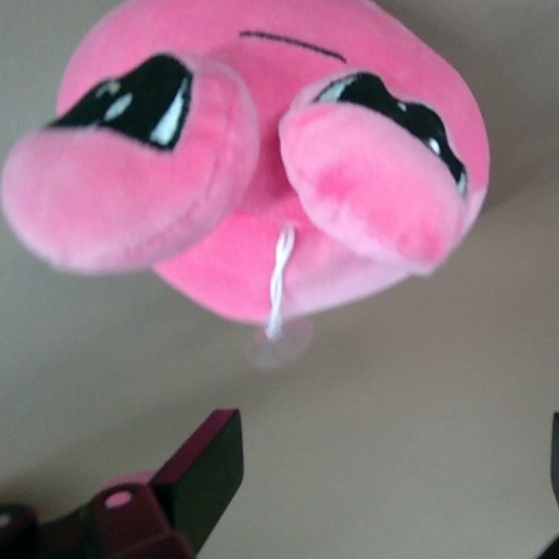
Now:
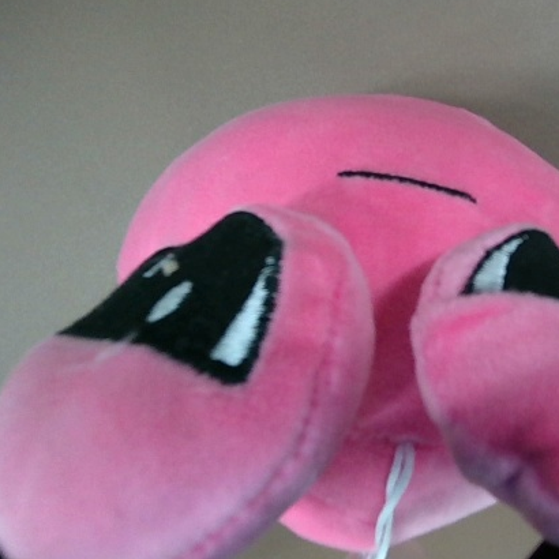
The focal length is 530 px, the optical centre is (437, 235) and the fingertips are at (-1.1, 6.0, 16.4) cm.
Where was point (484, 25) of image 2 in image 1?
out of view
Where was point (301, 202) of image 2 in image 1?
[210, 53]
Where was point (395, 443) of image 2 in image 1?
[281, 225]
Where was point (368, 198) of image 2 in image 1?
[262, 53]
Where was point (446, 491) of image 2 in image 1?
[322, 268]
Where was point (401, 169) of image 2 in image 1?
[289, 33]
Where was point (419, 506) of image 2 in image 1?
[303, 279]
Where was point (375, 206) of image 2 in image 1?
[266, 59]
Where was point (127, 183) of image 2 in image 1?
[60, 36]
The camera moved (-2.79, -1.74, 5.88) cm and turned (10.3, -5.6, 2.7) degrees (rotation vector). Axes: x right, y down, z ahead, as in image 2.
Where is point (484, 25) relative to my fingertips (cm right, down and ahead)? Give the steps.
Match in image 1: out of view, so can't triangulate
Depth by eye ≈ 24.2 cm
Right of the camera = (x - centre x) × depth / focal length = (484 - 437) × 24.2 / 530 = 2.1 cm
Down from the camera = (y - centre y) × depth / focal length = (25 - 235) × 24.2 / 530 = -9.6 cm
Offset = (right, down, depth) - fingertips = (2.1, -9.6, 24.2) - (-1.1, 6.0, 16.4) = (3.2, -15.6, 7.8) cm
Between the fingers? no
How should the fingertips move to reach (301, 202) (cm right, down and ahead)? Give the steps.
Match in image 1: (210, 53)
Lens distortion: small, but the parallax is too slight for a reliable depth
Depth by eye ≈ 14.9 cm
Right of the camera = (x - centre x) × depth / focal length = (301 - 437) × 14.9 / 530 = -3.8 cm
Down from the camera = (y - centre y) × depth / focal length = (202 - 235) × 14.9 / 530 = -0.9 cm
Offset = (right, down, depth) - fingertips = (-3.8, -0.9, 14.9) - (-1.1, 6.0, 16.4) = (-2.7, -6.9, -1.5) cm
Between the fingers? no
